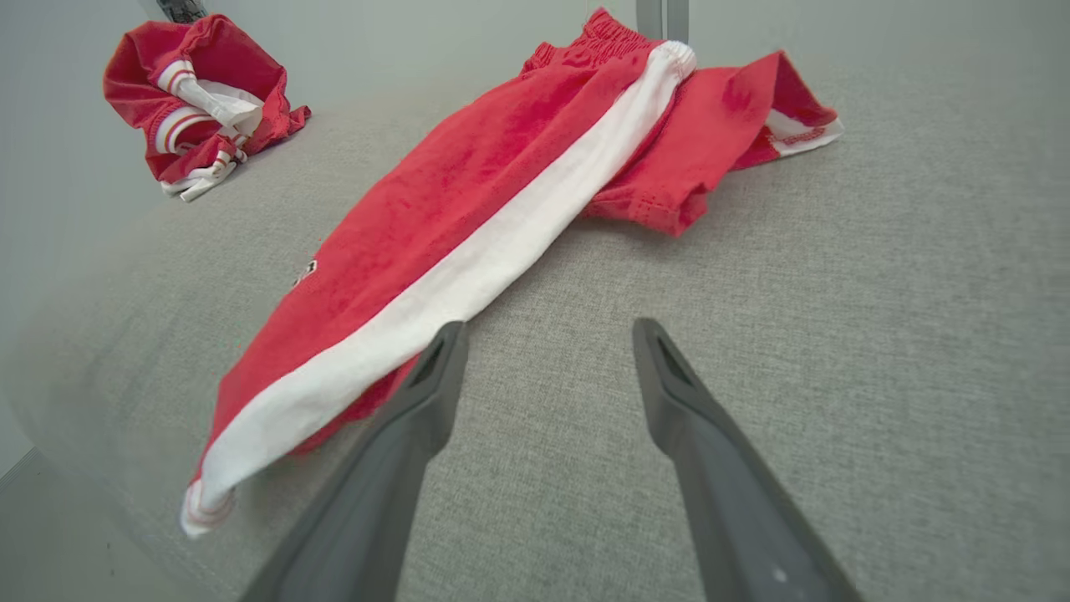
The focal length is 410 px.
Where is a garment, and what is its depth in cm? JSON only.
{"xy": [195, 82], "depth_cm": 38.0}
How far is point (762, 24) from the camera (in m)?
0.552
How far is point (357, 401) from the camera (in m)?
0.173
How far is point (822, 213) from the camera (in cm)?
17.6
